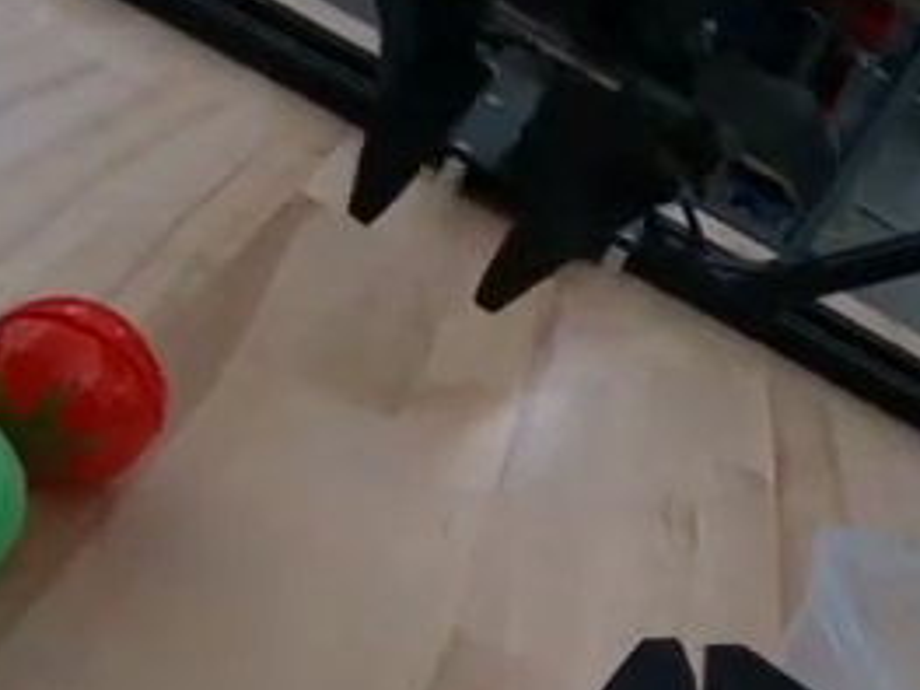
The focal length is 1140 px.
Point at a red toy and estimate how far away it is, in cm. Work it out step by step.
Position in the image: (64, 387)
Edges: (7, 313), (133, 463)
Size in pixels = √((133 - 7)² + (463 - 313)²) = 196 px
Actual size ≈ 5.3 cm
Depth = focal length × actual size / size in pixels = 1140 × 5.3 / 196 = 30.8 cm
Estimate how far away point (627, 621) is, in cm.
43.1
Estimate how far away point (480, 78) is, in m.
0.389
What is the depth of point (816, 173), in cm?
33.3
